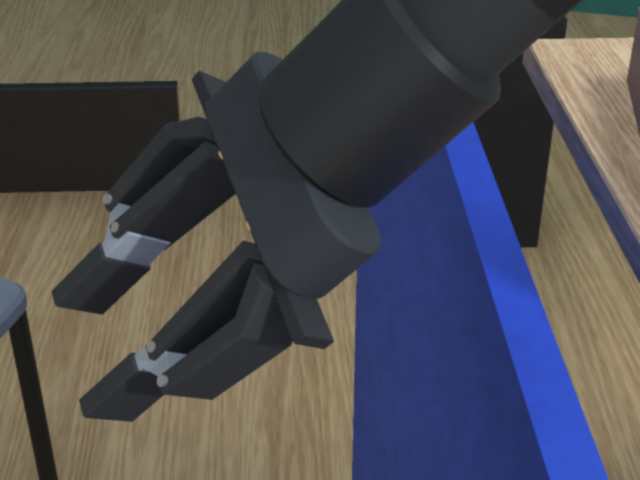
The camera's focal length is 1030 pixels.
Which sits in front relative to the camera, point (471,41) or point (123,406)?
point (471,41)
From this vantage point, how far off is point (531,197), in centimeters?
226.1
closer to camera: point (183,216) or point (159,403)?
point (183,216)
